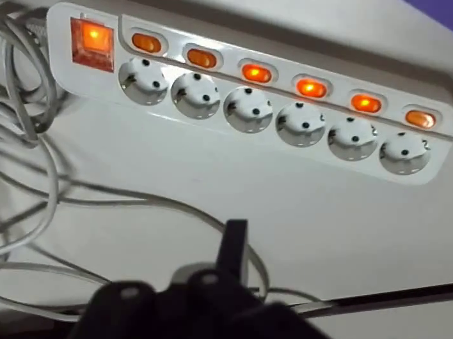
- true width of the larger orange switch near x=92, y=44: 3.1 cm
